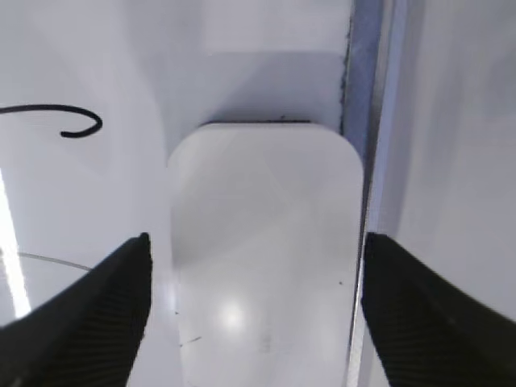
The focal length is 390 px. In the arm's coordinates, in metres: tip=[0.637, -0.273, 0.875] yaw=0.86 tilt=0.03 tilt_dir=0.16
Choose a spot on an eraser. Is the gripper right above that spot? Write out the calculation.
Eraser: pixel (266, 178)
Going straight down, the gripper lands at: (255, 245)
Offset right in the picture ~ 0.003 m
Offset up in the picture ~ 0.022 m
Picture right, in the arm's axes = (cos(yaw), sin(yaw)) = (cos(0.86), sin(0.86)) = (0.652, 0.758)
Picture up, in the arm's axes = (-sin(yaw), cos(yaw)) = (-0.758, 0.652)
Move = offset right * picture right + offset up * picture up = 0.003 * (0.652, 0.758) + 0.022 * (-0.758, 0.652) = (-0.015, 0.017) m
Goal = tip + move = (0.637, -0.273) + (-0.015, 0.017) = (0.622, -0.256) m
Length of the move = sqrt((-0.015)**2 + 0.017**2) = 0.023 m
Lined up (within 0.02 m)? 0.023 >= 0.02, so no
